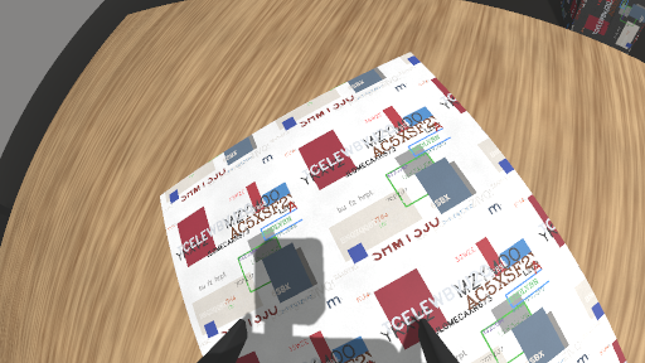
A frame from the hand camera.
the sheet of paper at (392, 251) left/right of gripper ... Right
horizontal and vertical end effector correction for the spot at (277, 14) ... Left 2.3 in, up 8.3 in
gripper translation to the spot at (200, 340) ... Left 3.1 in, down 1.0 in, forward 0.7 in
